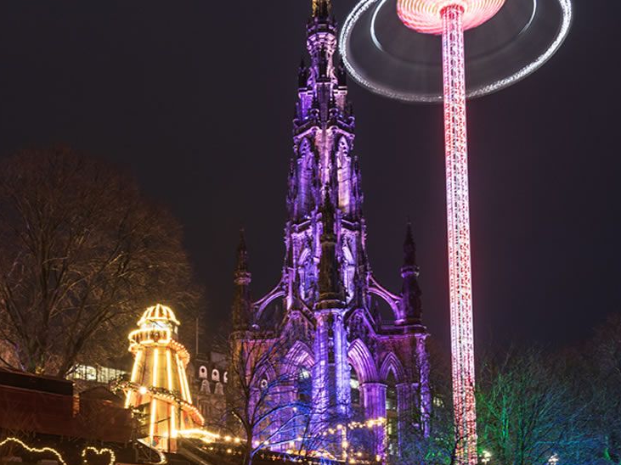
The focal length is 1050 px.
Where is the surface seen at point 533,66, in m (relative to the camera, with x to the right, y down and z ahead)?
(16.23, -12.13, 78.64)

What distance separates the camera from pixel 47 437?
42.4m

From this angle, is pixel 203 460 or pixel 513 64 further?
pixel 513 64

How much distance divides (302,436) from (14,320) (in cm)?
1923

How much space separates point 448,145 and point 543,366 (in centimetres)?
1771

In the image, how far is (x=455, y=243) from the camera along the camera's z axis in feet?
250

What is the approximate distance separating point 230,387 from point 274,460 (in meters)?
18.9

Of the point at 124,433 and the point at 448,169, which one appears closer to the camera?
the point at 124,433

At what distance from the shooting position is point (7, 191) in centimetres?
5560

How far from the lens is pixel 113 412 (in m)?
45.0

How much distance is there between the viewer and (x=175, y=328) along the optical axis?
183 ft

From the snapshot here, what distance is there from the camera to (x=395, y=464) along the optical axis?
220 ft

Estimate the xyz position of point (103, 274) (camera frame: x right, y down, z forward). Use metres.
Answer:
(-11.37, 2.30, 56.77)

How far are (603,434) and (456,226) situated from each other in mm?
17899

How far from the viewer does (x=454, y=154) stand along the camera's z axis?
259 ft

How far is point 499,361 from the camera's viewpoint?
7901 centimetres

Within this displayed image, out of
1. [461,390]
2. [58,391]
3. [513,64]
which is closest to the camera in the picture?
[58,391]

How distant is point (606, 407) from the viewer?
69.9 metres

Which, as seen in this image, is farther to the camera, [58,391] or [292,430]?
[292,430]

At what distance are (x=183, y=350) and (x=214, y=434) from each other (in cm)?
986

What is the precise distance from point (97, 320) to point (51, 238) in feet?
16.6

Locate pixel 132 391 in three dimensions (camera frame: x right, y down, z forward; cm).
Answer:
(-881, 791, 5125)

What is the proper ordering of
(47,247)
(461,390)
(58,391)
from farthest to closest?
(461,390), (47,247), (58,391)
